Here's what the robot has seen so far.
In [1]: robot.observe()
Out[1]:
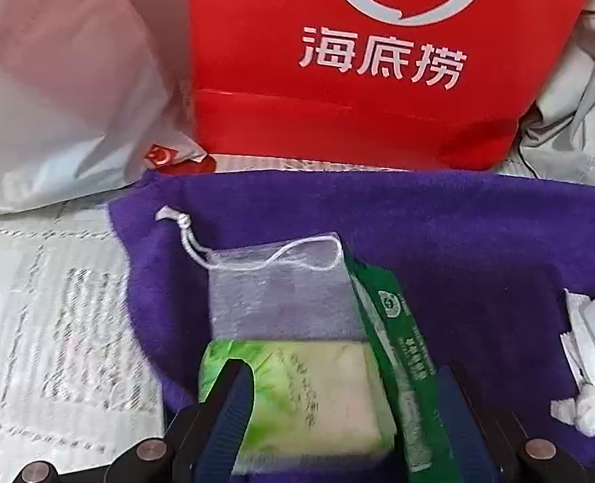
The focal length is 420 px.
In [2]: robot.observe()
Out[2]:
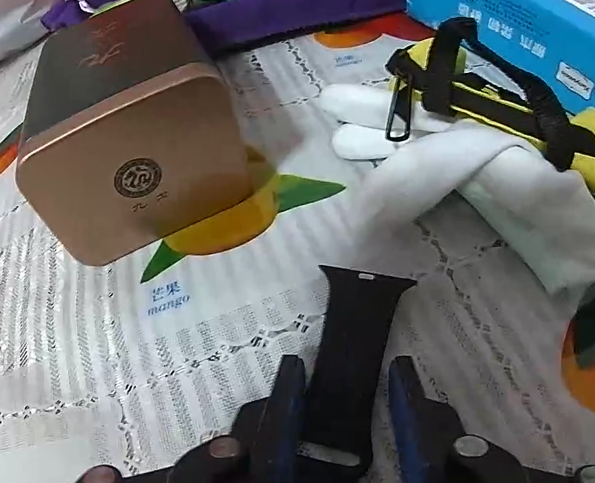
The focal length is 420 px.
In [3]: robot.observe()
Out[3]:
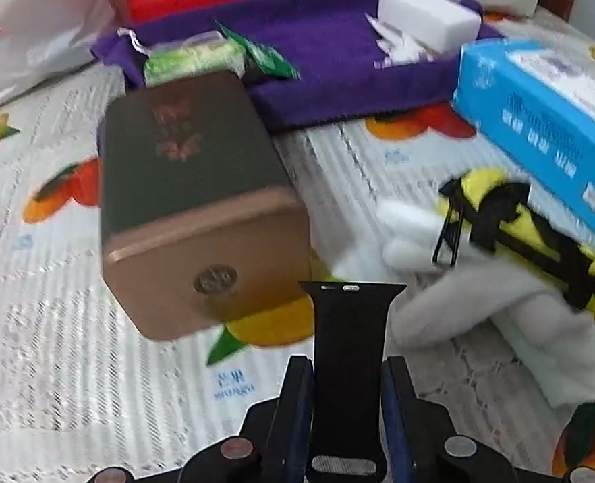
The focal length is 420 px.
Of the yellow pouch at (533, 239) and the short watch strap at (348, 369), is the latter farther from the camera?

no

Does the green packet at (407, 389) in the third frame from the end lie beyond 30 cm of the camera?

no

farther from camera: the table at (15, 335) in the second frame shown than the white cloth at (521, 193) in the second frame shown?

yes

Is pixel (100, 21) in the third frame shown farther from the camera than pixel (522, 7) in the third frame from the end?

yes

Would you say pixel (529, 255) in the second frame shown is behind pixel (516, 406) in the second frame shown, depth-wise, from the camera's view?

yes

